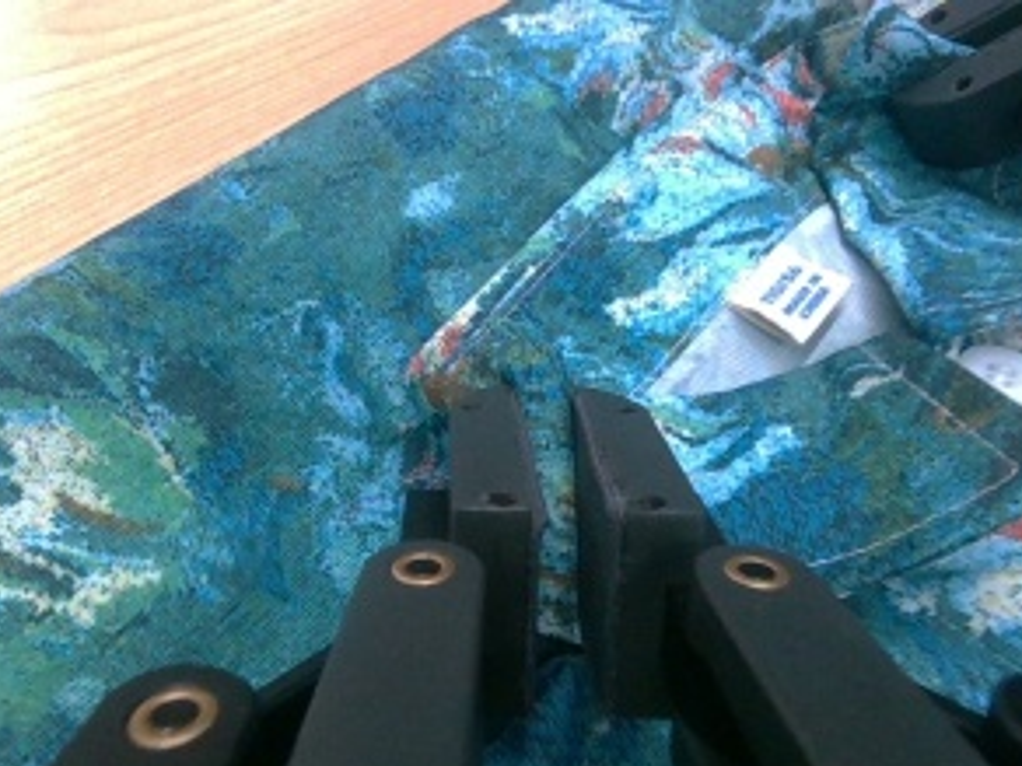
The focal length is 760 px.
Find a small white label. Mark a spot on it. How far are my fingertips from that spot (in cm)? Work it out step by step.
Where the fingertips would meet: at (541, 463), depth ≈ 11.2 cm
Small white label: at (789, 292), depth ≈ 11.5 cm
Ahead = object depth - fingertip depth = 11.5 - 11.2 = 0.3 cm
Right of the fingertips ≈ 3.8 cm
Down from the fingertips ≈ -2.6 cm
Distance = √(ahead² + right² + down²) = √(0.3² + 3.8² + (-2.6)²) = 4.6 cm
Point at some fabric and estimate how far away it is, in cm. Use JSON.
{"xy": [78, 501], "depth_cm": 10.4}
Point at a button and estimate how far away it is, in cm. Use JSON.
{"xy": [999, 365], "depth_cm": 11.4}
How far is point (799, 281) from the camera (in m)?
0.117
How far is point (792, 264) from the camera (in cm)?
12.0
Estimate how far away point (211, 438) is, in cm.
11.3
